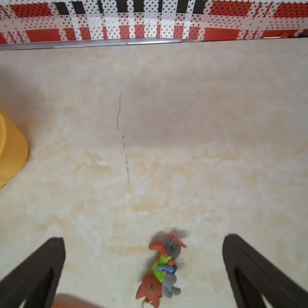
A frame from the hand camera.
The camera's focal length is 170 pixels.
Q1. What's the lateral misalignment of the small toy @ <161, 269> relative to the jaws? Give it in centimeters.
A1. 2.4 right

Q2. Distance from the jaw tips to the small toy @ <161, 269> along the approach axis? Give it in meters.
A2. 0.070

